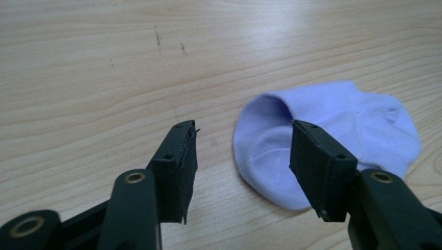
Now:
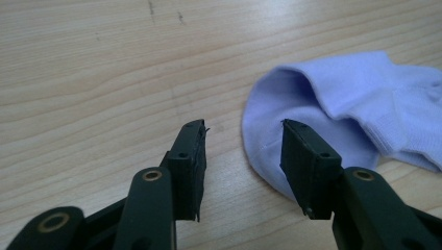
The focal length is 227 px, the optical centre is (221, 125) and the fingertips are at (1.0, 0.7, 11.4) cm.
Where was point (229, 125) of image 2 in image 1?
[223, 140]
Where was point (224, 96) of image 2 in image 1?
[219, 116]
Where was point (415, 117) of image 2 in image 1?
[373, 135]
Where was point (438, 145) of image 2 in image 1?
[391, 159]
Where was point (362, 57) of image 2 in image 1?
[333, 86]
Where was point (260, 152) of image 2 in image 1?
[247, 163]
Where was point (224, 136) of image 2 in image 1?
[218, 150]
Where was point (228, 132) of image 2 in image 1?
[222, 146]
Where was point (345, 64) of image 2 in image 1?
[318, 91]
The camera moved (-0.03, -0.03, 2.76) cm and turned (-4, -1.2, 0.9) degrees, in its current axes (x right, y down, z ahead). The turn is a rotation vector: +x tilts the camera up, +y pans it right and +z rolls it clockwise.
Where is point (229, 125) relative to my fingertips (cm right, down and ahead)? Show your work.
Same point in image 1: (223, 140)
Lens distortion: small
Without the rotation = (223, 140) rotated by (4, 1.2, -0.9) degrees = (228, 124)
Disparity in x = 228 − 229 = -1 px, too small to triangulate
Depth by eye ≈ 13.7 cm
Right of the camera = (x − centre x) × depth ÷ focal length = (229 − 221) × 13.7 ÷ 227 = 0.5 cm
Down from the camera = (y − centre y) × depth ÷ focal length = (125 − 125) × 13.7 ÷ 227 = 0.0 cm
Offset = (right, down, depth) − fingertips = (0.5, 0.0, 13.7) − (1.0, 0.7, 11.4) = (-0.5, -0.7, 2.3) cm
Between the fingers? no
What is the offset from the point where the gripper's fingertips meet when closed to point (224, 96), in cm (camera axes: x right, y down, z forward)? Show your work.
Same point in image 1: (219, 116)
Lens distortion: small
Without the rotation = (219, 116) rotated by (4, 1.2, -0.9) degrees = (223, 100)
Disparity in y = 100 − 96 = 4 px, too small to triangulate
Depth by eye ≈ 14.7 cm
Right of the camera = (x − centre x) × depth ÷ focal length = (224 − 221) × 14.7 ÷ 227 = 0.2 cm
Down from the camera = (y − centre y) × depth ÷ focal length = (96 − 125) × 14.7 ÷ 227 = -1.9 cm
Offset = (right, down, depth) − fingertips = (0.2, -1.9, 14.7) − (1.0, 0.7, 11.4) = (-0.8, -2.6, 3.3) cm
Between the fingers? no
